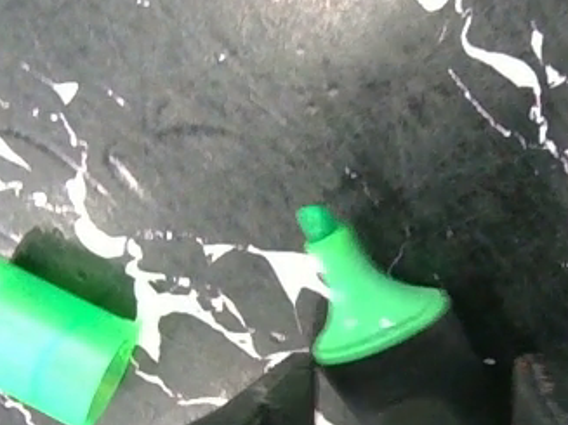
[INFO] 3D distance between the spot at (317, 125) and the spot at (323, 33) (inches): 0.6
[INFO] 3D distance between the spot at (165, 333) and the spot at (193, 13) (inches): 2.5
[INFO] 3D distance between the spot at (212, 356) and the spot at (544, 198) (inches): 3.0
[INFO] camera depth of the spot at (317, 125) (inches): 5.4
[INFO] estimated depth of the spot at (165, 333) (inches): 6.4
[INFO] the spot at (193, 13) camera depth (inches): 5.4
